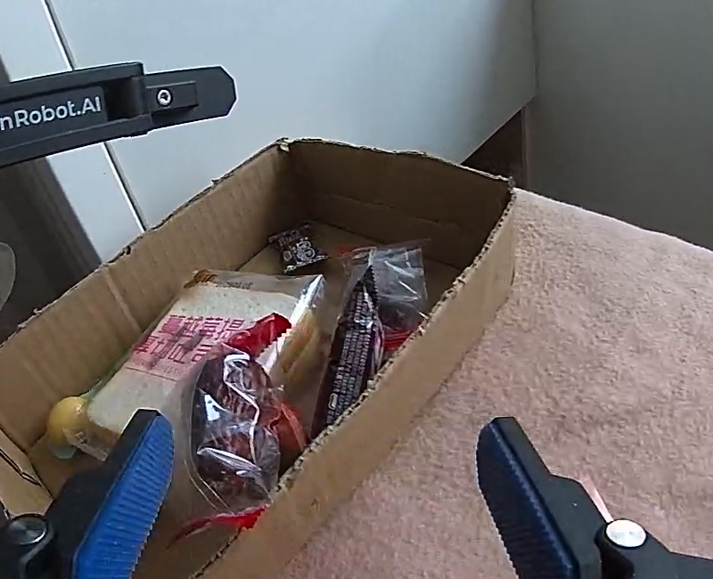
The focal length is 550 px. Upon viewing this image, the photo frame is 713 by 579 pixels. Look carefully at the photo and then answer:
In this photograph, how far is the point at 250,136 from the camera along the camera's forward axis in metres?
0.40

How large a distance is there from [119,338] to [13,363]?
65 millimetres

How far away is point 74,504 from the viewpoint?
0.08 m

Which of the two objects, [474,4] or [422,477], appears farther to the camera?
[474,4]

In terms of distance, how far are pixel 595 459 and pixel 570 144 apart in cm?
67.0

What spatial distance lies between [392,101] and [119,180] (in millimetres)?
290

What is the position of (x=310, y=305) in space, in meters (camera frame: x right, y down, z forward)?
(-0.021, 0.008, 0.252)

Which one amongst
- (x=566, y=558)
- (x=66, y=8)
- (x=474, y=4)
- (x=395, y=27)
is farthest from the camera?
(x=474, y=4)

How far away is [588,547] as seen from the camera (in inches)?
2.85

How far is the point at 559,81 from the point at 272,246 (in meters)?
0.58

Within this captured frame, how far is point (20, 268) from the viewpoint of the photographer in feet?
1.32

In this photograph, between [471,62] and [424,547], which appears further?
[471,62]

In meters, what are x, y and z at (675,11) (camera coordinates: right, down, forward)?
(0.405, -0.343, 0.538)

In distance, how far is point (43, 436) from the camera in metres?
0.26

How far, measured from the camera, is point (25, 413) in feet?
0.81

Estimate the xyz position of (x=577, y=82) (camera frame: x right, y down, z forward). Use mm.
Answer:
(319, -293, 702)

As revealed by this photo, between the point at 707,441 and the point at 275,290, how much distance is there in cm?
21.3

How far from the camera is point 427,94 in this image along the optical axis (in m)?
0.56

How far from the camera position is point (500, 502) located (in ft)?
0.32

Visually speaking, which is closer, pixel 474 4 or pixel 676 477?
pixel 676 477

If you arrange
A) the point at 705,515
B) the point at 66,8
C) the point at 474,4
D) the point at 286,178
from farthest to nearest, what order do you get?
the point at 474,4
the point at 286,178
the point at 66,8
the point at 705,515

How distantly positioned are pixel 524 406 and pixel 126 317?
0.704ft

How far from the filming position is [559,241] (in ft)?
1.03
